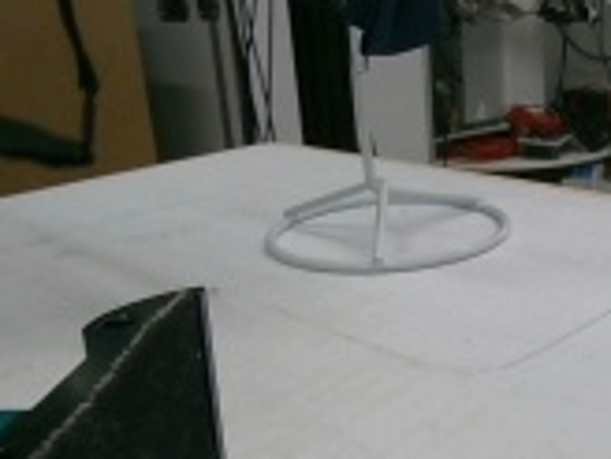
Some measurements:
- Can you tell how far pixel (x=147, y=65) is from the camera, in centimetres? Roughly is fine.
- ~253 cm
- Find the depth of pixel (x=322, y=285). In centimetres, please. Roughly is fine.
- ~40 cm
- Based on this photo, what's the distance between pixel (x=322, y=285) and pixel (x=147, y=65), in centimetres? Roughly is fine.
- ~223 cm
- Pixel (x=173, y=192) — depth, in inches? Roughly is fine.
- ~24 in
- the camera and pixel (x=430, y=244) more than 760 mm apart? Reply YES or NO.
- NO
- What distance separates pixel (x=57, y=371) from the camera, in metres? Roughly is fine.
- ~0.33 m
